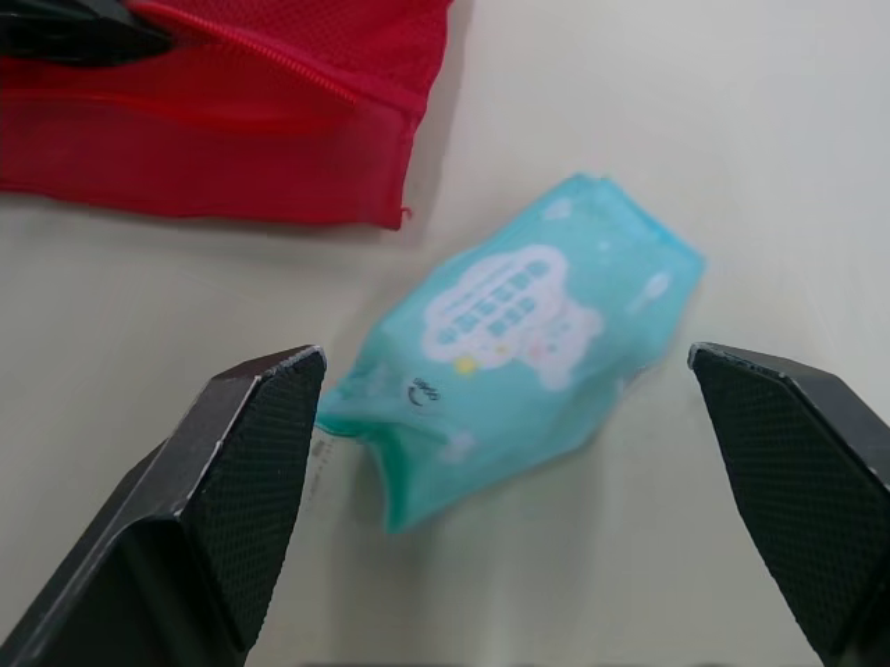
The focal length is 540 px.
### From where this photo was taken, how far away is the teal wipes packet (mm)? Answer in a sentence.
The z-distance from the camera to the teal wipes packet is 124 mm.

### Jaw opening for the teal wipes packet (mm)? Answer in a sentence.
Side to side, the width of the teal wipes packet is about 54 mm.

